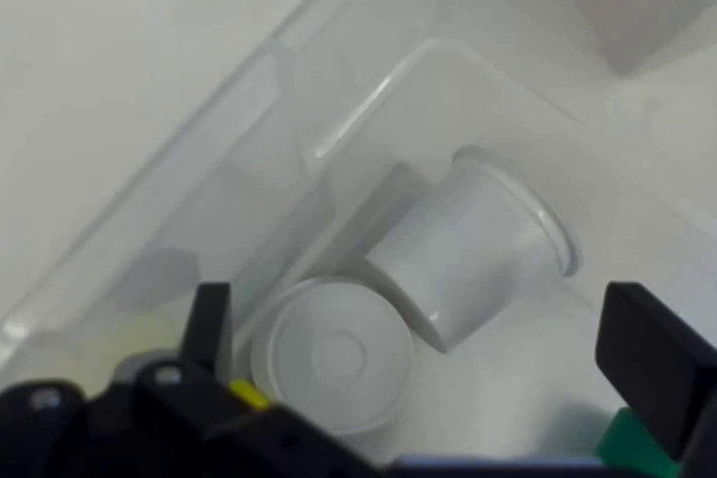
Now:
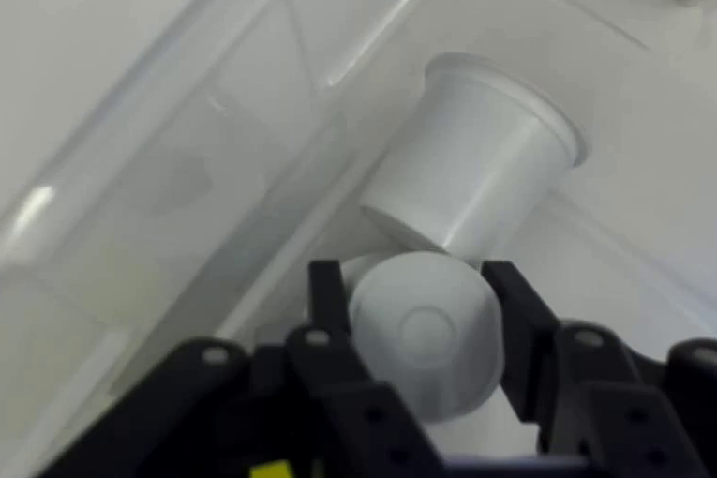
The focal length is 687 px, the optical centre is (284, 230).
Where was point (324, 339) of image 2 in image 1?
on the gripper
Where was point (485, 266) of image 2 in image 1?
moved
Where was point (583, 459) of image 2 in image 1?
on the gripper
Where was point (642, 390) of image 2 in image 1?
on the gripper
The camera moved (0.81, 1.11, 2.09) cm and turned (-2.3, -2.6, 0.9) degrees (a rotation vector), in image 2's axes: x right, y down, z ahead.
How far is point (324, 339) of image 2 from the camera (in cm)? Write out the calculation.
Match in image 1: it moves with the camera, so can't triangulate
Depth: about 12.6 cm
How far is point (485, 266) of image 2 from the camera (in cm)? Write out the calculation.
Match in image 1: it moved, so can't triangulate
Depth: about 16.5 cm
